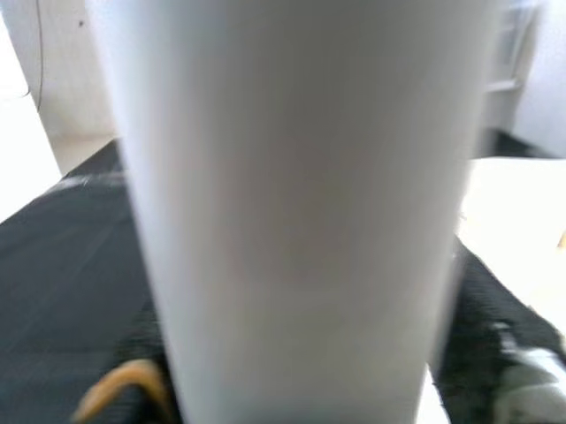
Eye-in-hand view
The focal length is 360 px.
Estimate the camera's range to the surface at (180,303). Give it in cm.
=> 6.1 cm or so.
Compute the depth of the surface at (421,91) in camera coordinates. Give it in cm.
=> 4.4 cm or so.
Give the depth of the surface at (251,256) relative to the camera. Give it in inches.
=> I'd estimate 2.1 in.
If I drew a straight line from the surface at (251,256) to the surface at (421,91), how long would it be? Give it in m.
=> About 0.033 m.
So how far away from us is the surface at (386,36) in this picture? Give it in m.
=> The surface at (386,36) sits about 0.042 m away.
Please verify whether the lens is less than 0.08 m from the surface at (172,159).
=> yes
